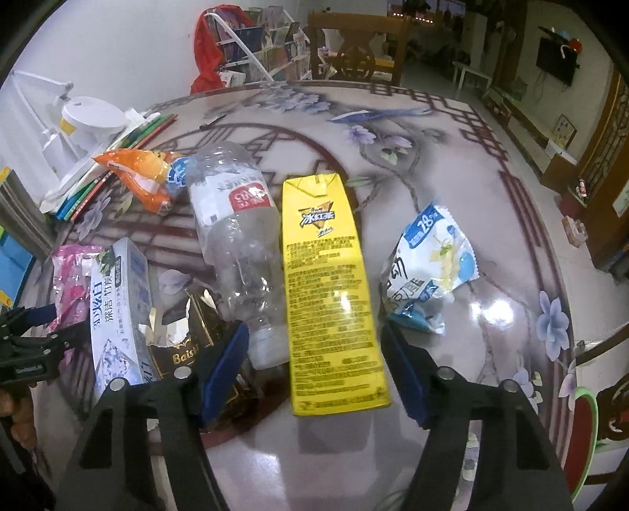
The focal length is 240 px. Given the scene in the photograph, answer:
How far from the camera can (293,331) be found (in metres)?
0.094

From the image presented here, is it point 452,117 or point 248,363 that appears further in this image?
point 452,117

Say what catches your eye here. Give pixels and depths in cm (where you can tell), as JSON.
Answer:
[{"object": "chair", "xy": [354, 47]}, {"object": "blue-white snack bag", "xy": [429, 271], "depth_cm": 13.3}, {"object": "floral cover", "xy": [413, 130], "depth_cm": 28.6}, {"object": "bottle", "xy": [240, 236], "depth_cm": 13.6}, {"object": "torn dark gold-edged packet", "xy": [189, 334], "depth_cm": 13.4}, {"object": "yellow drink carton", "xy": [330, 283], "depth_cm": 10.4}]

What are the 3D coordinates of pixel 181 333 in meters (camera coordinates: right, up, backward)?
(-0.088, -0.045, -0.136)

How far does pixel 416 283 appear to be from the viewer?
0.435ft

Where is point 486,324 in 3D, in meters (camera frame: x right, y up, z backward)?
(0.129, -0.045, -0.145)

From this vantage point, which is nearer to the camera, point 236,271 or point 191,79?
point 236,271

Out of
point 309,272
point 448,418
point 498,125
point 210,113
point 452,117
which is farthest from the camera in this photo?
point 498,125

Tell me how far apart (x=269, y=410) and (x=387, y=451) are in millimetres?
78

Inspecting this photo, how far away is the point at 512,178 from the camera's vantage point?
0.234 m

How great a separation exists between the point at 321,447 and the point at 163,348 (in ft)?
0.379

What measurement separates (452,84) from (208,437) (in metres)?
4.709

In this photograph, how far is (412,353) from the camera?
0.084 meters

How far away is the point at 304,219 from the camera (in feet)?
0.414

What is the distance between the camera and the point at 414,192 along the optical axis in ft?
0.708

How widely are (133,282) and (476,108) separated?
3700 millimetres

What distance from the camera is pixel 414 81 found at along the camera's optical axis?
2535 mm

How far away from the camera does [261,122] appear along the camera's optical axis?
0.312 meters
